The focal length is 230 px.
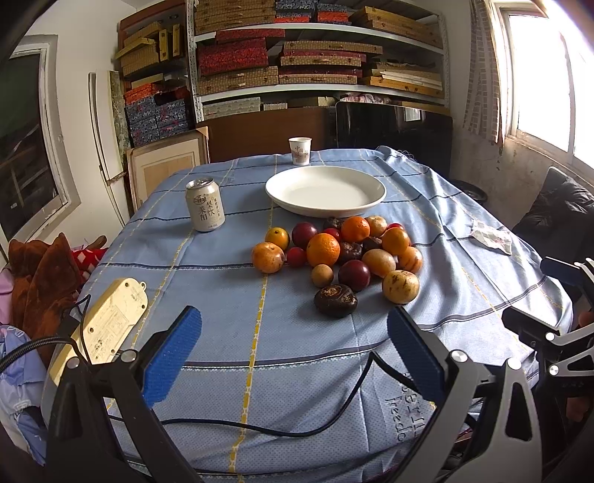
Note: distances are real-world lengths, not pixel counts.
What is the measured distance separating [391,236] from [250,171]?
0.53 m

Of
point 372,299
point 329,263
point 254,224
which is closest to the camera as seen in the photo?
point 372,299

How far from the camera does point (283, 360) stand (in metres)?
0.19

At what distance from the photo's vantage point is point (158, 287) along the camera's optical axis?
29.3 centimetres

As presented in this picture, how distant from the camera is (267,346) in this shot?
209 mm

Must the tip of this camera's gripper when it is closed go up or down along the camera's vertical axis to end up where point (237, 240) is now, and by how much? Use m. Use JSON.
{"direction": "up", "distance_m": 0.043}

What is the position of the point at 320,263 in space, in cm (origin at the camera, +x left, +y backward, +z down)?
(-3.4, -29.4, 2.4)

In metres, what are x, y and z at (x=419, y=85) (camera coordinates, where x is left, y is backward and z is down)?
(-0.924, -1.182, -1.173)

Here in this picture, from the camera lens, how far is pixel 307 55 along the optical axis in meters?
1.10

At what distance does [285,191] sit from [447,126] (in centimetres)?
160.9

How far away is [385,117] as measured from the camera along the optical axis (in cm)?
127.1

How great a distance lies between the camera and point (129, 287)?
23.2 cm

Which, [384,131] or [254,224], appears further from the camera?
[384,131]

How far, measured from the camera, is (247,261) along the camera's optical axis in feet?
1.09

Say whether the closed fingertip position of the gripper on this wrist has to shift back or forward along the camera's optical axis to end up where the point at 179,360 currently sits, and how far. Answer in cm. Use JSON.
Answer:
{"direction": "back", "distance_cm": 5.1}

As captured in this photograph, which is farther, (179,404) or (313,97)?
(313,97)

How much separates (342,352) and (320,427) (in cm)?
7.6

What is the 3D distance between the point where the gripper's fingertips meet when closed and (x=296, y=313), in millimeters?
124

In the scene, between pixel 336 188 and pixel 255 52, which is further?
pixel 255 52

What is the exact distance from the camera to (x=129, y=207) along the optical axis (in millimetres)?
1404

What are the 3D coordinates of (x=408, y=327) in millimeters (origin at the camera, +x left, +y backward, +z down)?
(-49, -84, 35)

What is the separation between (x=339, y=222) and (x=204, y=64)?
138.4 cm

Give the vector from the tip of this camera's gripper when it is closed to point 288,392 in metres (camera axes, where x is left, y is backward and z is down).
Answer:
(0.004, -0.032, 0.088)

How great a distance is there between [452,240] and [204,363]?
1.388 feet

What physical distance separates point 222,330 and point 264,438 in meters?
0.13

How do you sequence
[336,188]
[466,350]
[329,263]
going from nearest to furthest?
[466,350]
[329,263]
[336,188]

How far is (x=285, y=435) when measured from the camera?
0.12 metres
